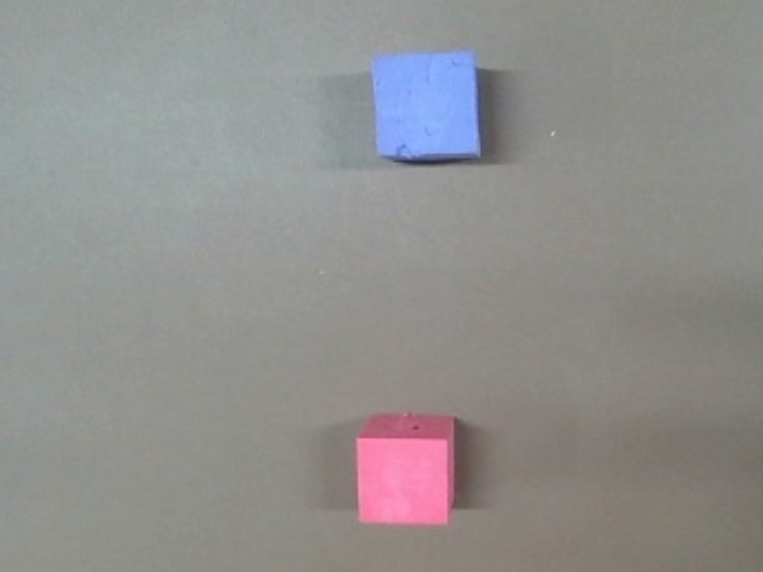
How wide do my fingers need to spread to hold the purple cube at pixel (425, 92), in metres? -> 0.060
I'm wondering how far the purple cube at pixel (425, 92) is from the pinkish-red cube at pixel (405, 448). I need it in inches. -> 8.8
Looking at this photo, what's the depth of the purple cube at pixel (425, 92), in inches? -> 20.3
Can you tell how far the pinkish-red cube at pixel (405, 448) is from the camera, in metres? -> 0.563
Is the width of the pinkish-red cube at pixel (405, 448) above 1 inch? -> yes
